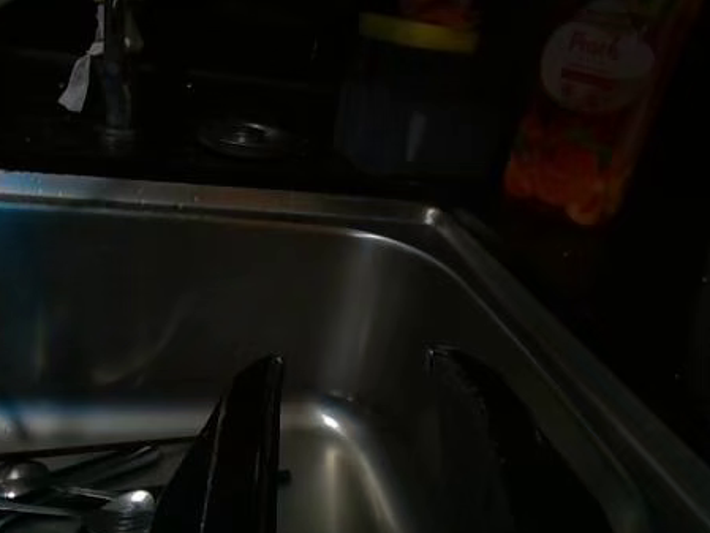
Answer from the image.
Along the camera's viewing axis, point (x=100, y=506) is 46.4 cm out.
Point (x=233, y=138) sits 53.1 cm from the camera.
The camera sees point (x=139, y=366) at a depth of 51.9 cm.
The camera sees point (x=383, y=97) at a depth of 53.1 cm.
